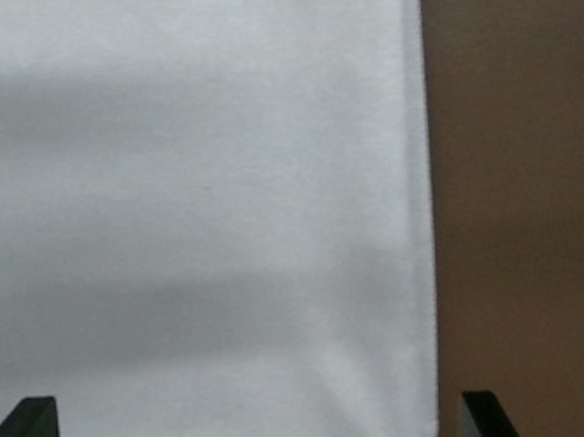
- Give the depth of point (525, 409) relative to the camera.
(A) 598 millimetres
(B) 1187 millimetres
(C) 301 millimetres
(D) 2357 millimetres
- (C)
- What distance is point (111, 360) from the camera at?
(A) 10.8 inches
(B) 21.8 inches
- (A)
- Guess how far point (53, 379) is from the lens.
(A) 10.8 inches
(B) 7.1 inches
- (A)
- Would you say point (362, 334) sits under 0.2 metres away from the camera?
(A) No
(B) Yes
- (A)
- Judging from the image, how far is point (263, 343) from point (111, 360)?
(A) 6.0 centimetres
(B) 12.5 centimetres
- (A)
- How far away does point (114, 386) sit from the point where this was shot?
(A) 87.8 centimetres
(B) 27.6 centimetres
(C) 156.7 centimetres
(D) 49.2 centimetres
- (B)
